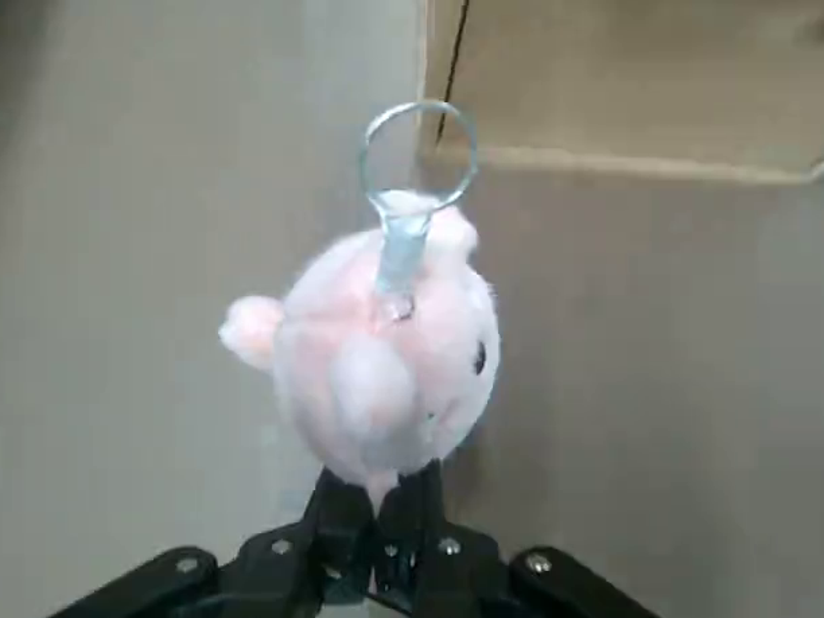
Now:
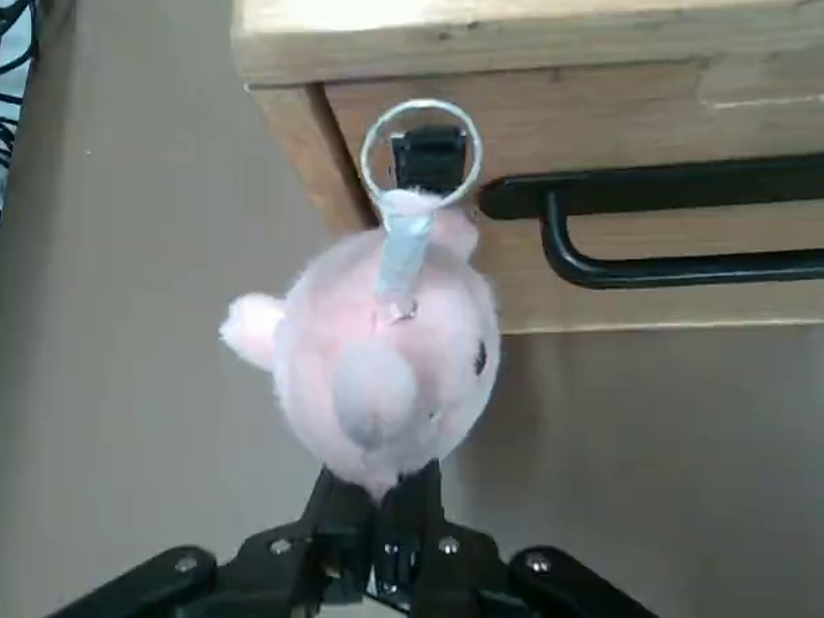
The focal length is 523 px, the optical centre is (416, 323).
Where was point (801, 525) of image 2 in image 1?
[781, 348]
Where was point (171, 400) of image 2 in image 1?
[176, 192]
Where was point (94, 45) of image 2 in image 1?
out of view
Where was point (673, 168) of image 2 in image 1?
out of view
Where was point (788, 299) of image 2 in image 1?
[788, 125]
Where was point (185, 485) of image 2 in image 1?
[185, 274]
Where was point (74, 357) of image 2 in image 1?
[68, 142]
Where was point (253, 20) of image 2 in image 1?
out of view
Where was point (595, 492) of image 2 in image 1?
[602, 307]
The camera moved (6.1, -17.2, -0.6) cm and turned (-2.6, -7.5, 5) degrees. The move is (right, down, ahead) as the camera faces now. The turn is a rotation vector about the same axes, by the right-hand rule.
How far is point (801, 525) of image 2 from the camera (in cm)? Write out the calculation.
In image 1: (781, 348)
Lens distortion: small
Without the rotation = (781, 348) rotated by (2.6, 7.5, -5) degrees = (894, 287)
Shift in y = 287 - 525 = -238 px
Pixels from centre = 287 - 323 = -36 px
Depth = (focal length * move down - pixels from centre * move ahead) / shift = (523 * (-17.2) - (-36) * (-0.6)) / (-238) = (-8995.6 - 21.6) / (-238) = -9017.2 / (-238) = 37.9 cm
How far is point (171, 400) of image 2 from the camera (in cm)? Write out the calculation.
In image 1: (176, 192)
Lens distortion: small
Without the rotation = (176, 192) rotated by (2.6, 7.5, -5) degrees = (242, 192)
Shift in y = 192 - 400 = -208 px
Pixels from centre = 192 - 323 = -131 px
Depth = (focal length * move down - pixels from centre * move ahead) / shift = (523 * (-17.2) - (-131) * (-0.6)) / (-208) = (-8995.6 - 78.6) / (-208) = -9074.2 / (-208) = 43.6 cm
